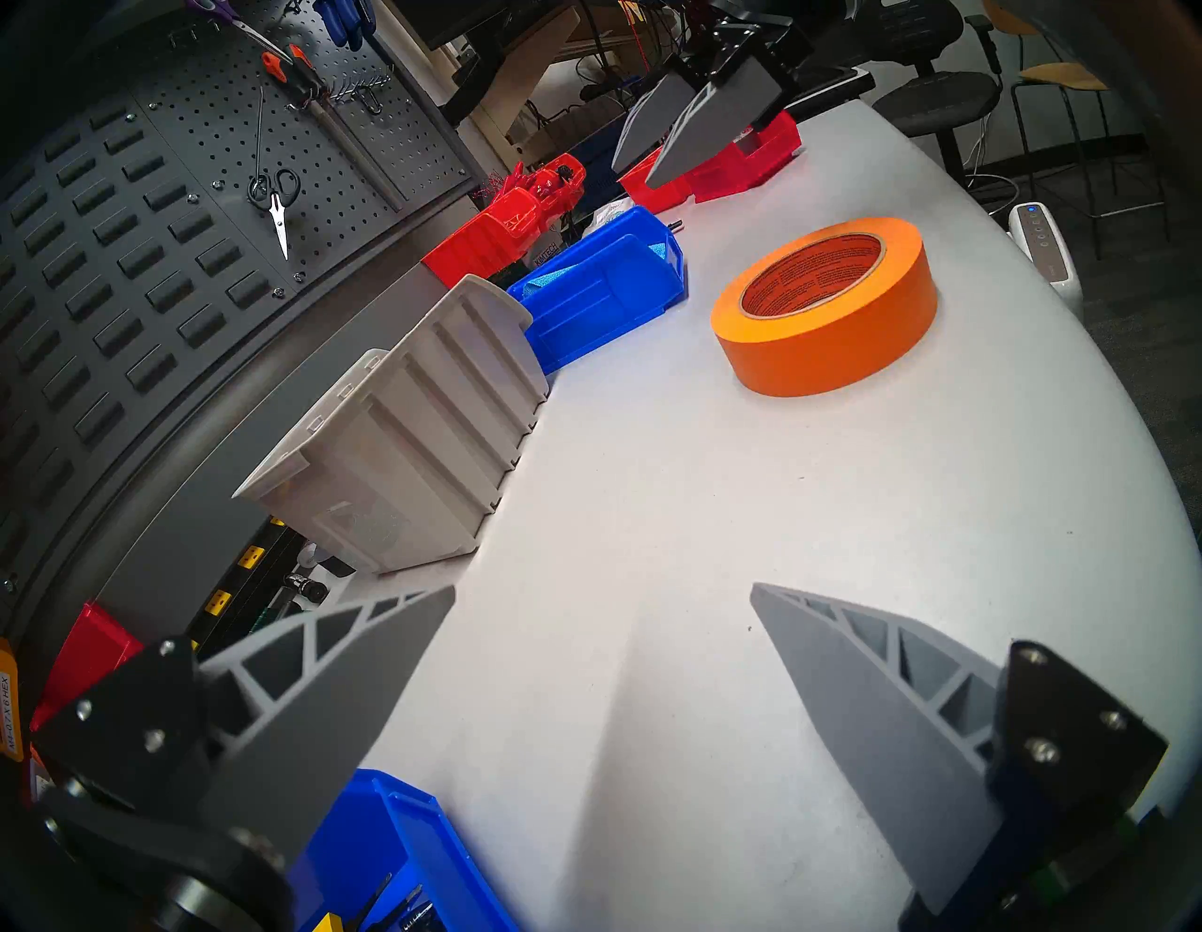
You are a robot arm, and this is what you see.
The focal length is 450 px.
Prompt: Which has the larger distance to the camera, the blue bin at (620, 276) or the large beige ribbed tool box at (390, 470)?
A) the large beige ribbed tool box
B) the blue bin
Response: B)

